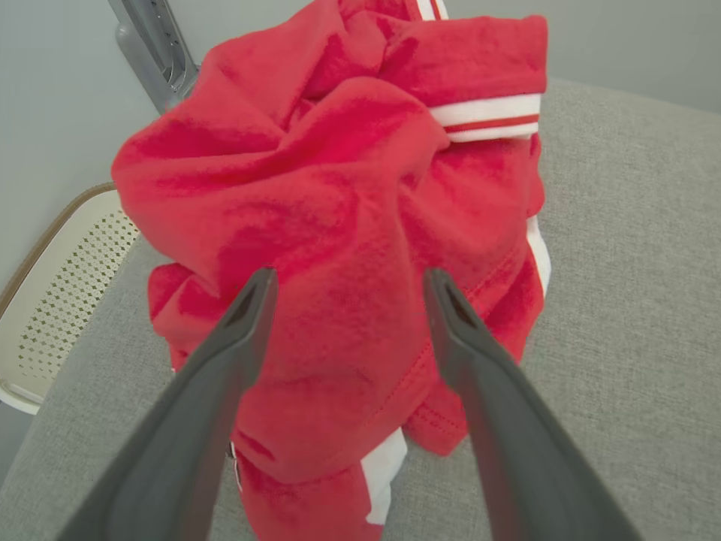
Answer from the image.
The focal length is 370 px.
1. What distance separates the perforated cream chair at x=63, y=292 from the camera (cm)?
47.4 cm from the camera.
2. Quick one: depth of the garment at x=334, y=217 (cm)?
That's 11.4 cm.
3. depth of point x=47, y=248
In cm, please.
Roughly 46.3 cm.
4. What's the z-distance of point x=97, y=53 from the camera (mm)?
Estimated at 478 mm.
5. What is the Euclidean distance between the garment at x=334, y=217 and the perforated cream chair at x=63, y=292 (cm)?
I get 54.5 cm.
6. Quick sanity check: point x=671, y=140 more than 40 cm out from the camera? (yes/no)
no
